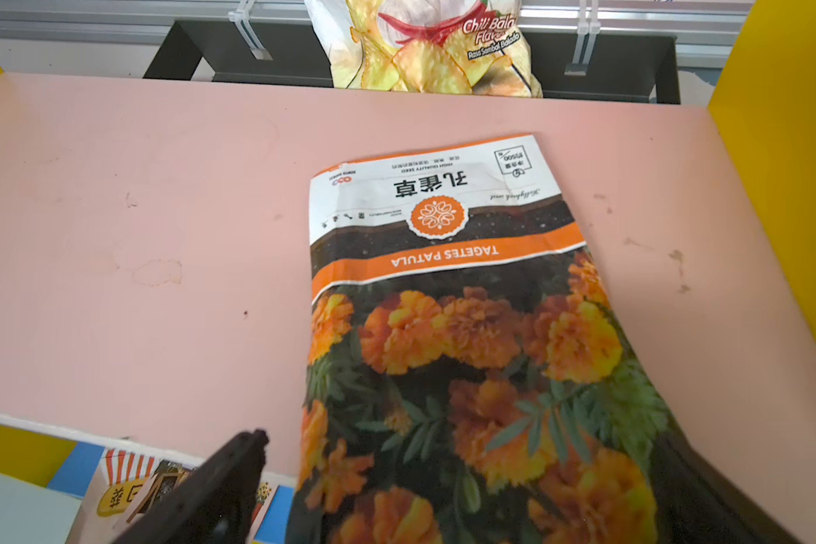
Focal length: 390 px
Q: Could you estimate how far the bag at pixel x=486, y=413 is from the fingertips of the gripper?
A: Distance is 2.1cm.
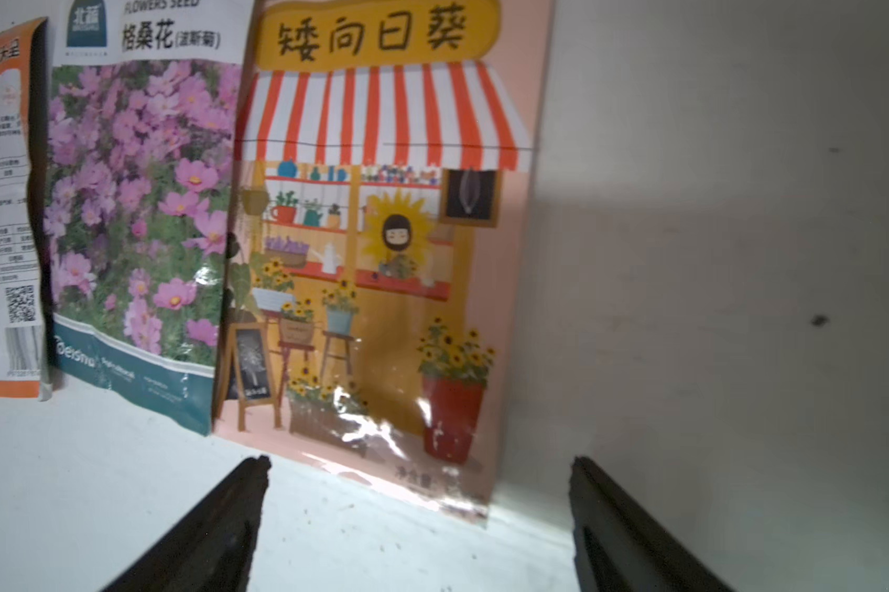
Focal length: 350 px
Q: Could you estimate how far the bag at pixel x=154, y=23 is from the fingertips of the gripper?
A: Distance is 17.5cm.
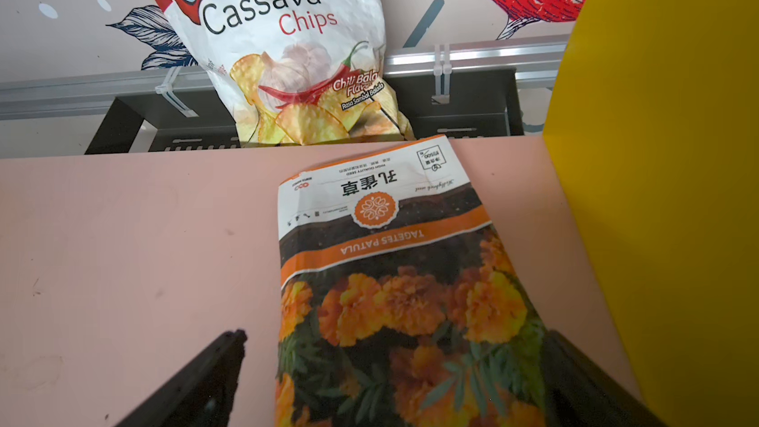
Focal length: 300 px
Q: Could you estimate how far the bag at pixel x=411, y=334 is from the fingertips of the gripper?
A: Distance is 2.8cm.
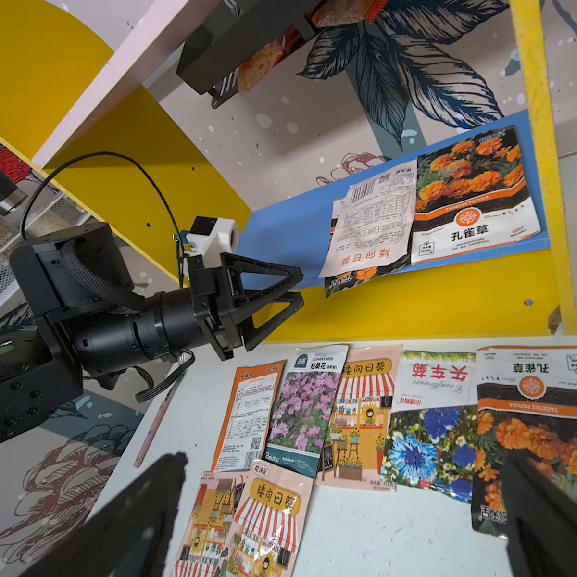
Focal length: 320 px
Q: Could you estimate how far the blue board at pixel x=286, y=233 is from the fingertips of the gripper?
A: Distance is 44.9cm.
